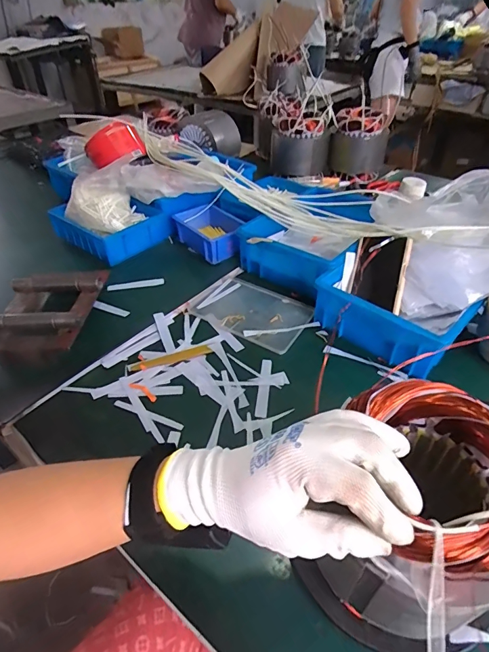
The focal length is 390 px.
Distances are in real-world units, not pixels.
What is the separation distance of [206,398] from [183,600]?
0.740 feet

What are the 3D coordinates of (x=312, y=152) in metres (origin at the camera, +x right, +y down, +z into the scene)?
(0.179, -0.457, 1.036)

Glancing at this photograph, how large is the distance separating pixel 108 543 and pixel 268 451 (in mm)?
160

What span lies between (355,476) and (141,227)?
66.8cm

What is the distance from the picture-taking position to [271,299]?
2.246 feet

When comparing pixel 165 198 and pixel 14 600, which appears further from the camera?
pixel 14 600

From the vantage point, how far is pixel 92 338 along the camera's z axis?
589 millimetres

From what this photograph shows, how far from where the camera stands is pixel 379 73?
7.936ft

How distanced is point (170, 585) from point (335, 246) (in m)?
0.593

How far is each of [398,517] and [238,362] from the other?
1.199 feet

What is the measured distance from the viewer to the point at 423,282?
568 millimetres

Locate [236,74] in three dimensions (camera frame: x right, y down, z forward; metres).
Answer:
(-0.032, -0.940, 1.475)

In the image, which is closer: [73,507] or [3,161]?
[73,507]

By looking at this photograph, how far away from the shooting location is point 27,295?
2.089 ft

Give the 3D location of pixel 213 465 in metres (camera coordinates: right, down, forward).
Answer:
(-0.021, 0.095, 0.270)

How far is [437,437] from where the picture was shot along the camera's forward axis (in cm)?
31.8

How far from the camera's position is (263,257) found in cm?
68.8

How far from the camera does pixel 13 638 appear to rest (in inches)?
37.11

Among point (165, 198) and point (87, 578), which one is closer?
point (165, 198)

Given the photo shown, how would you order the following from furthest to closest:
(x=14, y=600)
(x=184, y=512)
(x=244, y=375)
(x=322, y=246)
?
(x=14, y=600) → (x=322, y=246) → (x=244, y=375) → (x=184, y=512)

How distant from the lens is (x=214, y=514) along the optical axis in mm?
256

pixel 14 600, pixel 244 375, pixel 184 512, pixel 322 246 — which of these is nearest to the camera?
pixel 184 512

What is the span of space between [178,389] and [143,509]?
0.261 m
